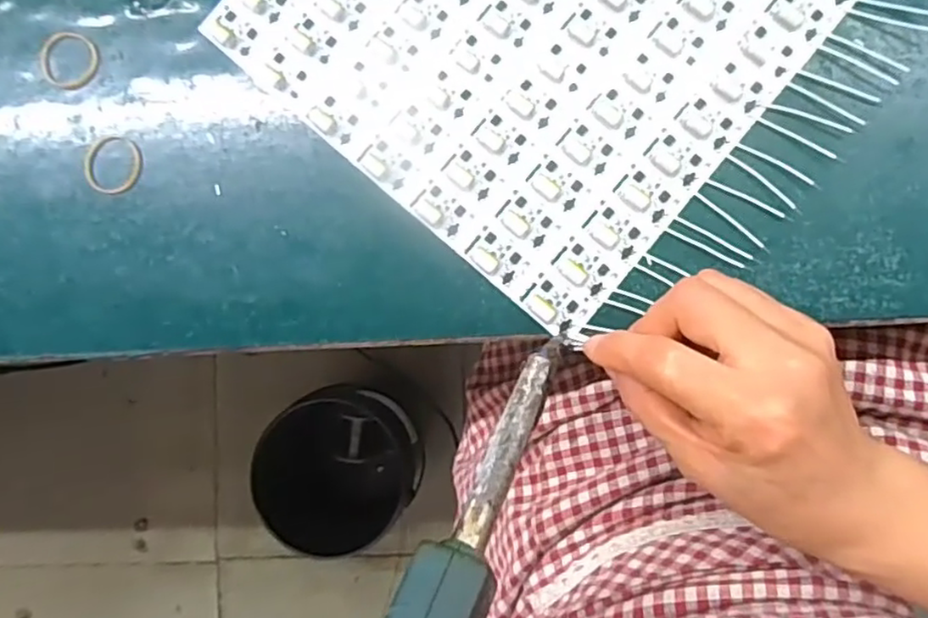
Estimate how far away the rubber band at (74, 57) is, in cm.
33.7
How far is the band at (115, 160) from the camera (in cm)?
32.9
